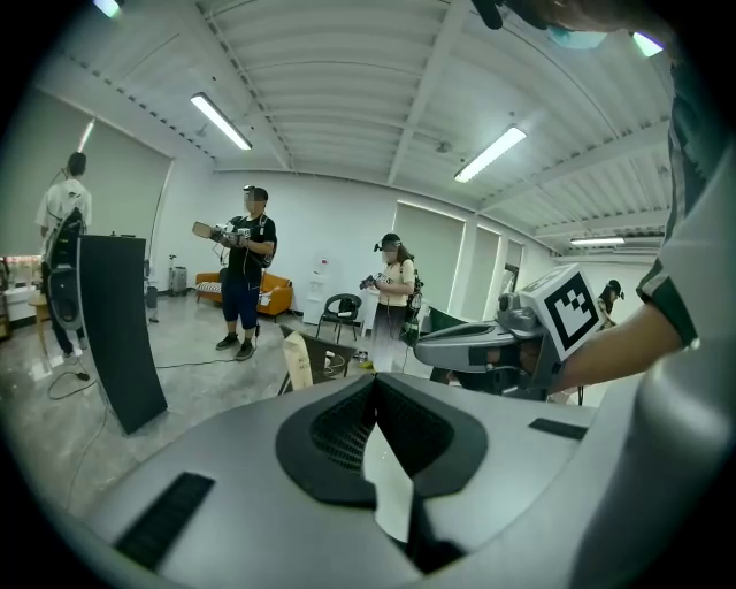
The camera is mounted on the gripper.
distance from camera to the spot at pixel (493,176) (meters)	2.10
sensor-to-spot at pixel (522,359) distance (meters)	0.13
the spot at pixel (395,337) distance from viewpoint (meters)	1.66
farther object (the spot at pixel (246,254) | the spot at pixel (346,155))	spot at pixel (346,155)
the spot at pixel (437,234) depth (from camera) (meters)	3.37
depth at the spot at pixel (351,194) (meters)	3.06
